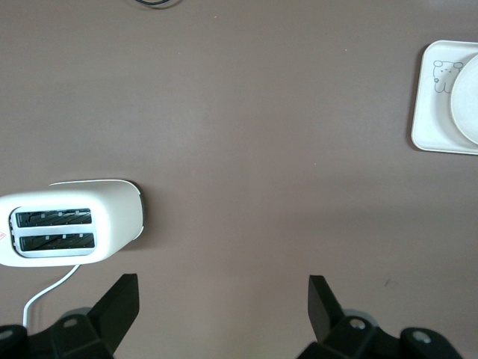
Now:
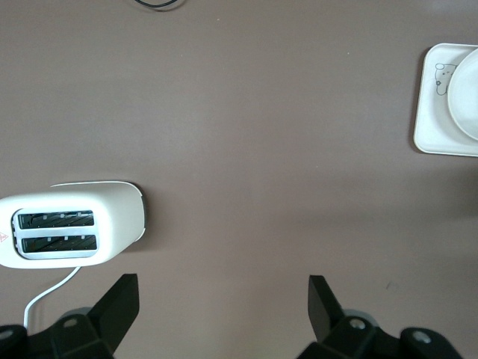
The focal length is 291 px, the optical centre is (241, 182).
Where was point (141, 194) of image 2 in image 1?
[139, 192]
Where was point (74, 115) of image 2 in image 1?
[72, 114]
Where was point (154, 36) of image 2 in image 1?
[151, 34]
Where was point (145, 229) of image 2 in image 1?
[143, 228]
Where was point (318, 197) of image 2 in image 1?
[316, 194]
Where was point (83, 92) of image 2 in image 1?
[81, 90]
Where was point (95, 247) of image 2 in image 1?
[93, 246]
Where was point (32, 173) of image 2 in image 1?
[30, 172]
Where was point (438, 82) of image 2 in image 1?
[436, 79]
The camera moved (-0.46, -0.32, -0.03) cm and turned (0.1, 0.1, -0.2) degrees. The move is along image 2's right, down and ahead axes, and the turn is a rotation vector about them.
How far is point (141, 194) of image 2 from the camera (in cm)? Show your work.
Same point in image 1: (139, 192)
Lens distortion: small
Corrected for the turn = (139, 192) rotated by (-0.1, -0.1, 0.2) degrees = (138, 192)
Shift in x = 138 − 141 = -3 px, too small to triangulate
Depth by eye ≈ 63.0 cm
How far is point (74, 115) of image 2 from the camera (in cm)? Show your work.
Same point in image 1: (72, 114)
Lens distortion: small
Corrected for the turn = (72, 114) rotated by (-0.1, -0.1, 0.2) degrees = (72, 114)
Shift in x = 72 − 74 = -2 px, too small to triangulate
Depth by eye ≈ 62.2 cm
